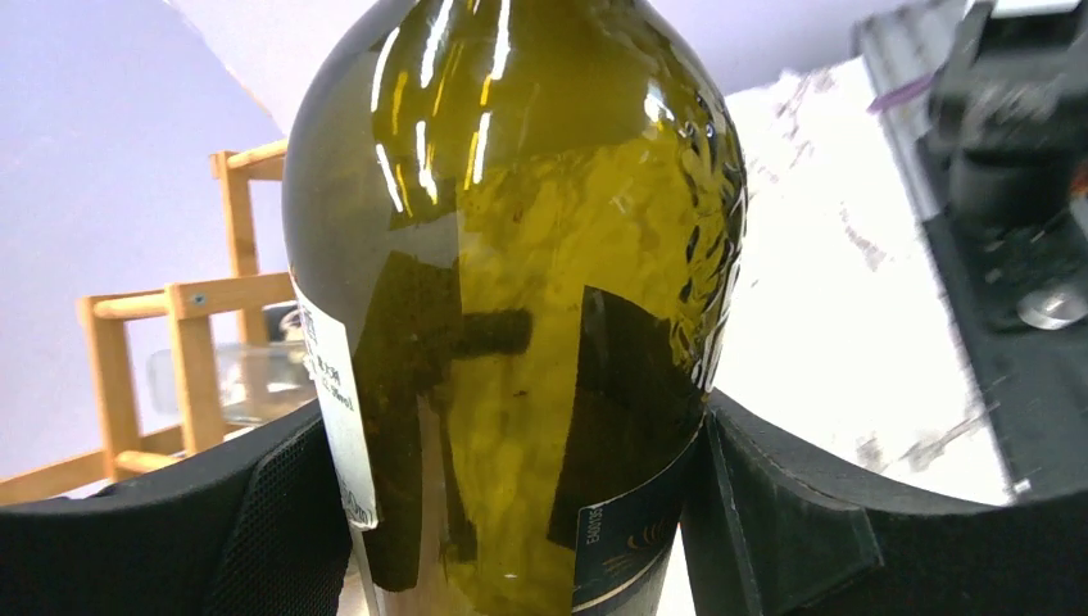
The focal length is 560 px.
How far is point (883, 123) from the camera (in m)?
0.493
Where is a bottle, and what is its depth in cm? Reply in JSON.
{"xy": [515, 189], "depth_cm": 6.3}
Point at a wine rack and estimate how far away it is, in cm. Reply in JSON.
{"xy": [134, 454], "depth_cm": 37.1}
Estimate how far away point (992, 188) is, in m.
0.346
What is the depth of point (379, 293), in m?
0.066
